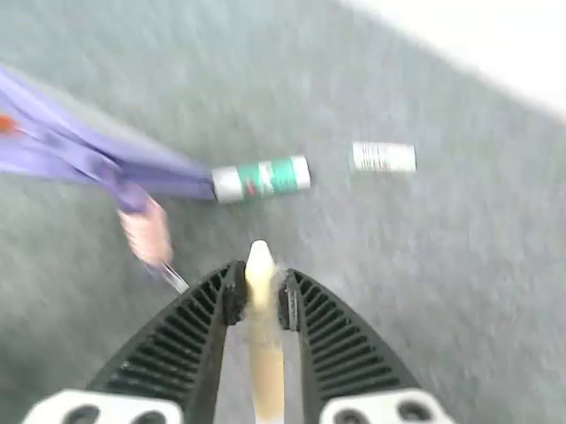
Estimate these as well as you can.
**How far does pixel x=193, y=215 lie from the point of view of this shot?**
0.333 m

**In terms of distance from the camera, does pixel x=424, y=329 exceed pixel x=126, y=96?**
no

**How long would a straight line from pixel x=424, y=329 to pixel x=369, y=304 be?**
0.048 m

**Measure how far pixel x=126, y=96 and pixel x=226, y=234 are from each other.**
0.166 m

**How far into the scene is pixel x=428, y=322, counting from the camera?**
0.321 m

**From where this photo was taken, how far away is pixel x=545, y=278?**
0.353 m

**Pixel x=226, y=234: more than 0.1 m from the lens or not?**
yes

